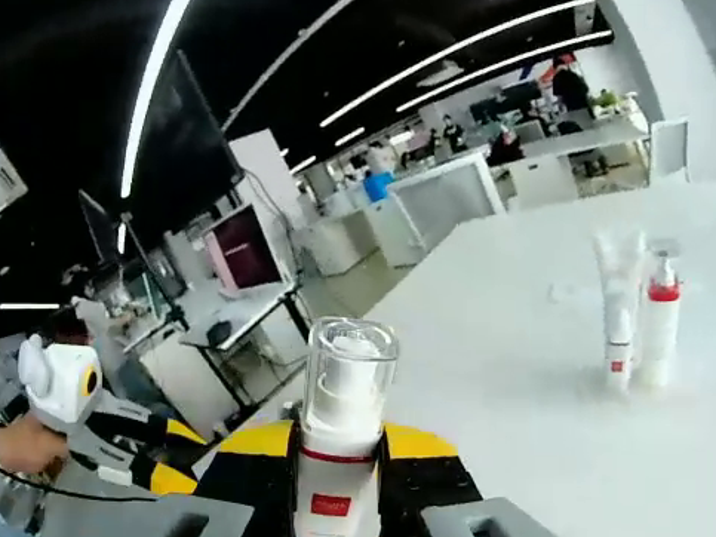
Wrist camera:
In terms of distance from the camera, does the white pump bottle located at (343,407) exceed the surface at (380,239)?
[1] Yes
[2] No
[2]
depth from camera for the surface at (295,267)
[1] 4.78 m
[2] 8.23 m
[1]
how much deeper in the frame is the surface at (282,175) than the surface at (372,199)
[1] 0.48 m
[2] 0.89 m
[3] 1.63 m
[4] 0.26 m
[3]
what depth is the surface at (418,327) at
[1] 1.03 m
[2] 0.61 m
[2]
Tell me how far into the scene the surface at (510,163) sits, measured from the camera.
[1] 3.71 m
[2] 2.04 m
[3] 6.76 m
[4] 1.12 m
[2]
Depth to the surface at (424,319), please.
[1] 0.88 m
[2] 1.25 m
[3] 0.44 m
[4] 0.62 m
[4]
